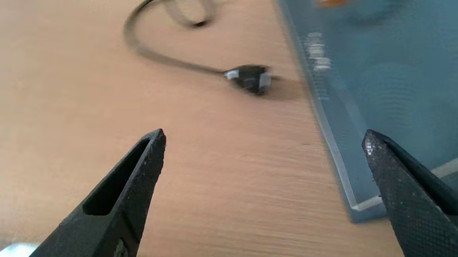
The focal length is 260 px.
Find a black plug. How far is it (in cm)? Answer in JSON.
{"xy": [251, 77], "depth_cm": 27.5}
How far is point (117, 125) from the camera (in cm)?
24.8
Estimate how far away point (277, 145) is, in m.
0.259
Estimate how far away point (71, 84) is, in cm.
26.2
